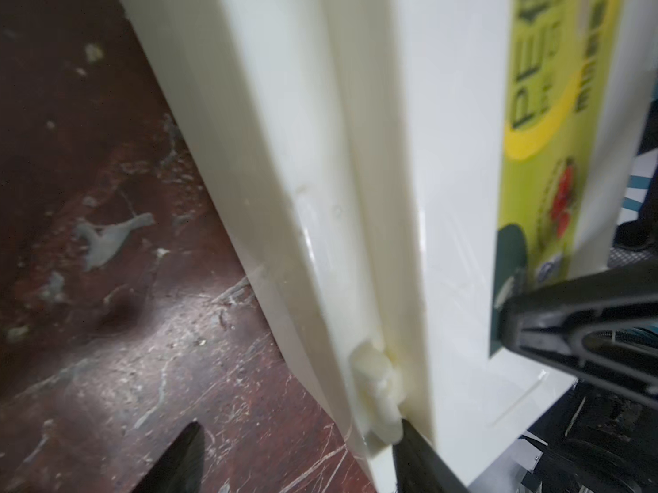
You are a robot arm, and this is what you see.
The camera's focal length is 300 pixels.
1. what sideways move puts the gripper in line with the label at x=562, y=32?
Right 5.4 centimetres.
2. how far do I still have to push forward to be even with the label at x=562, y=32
Approx. 1.1 centimetres.
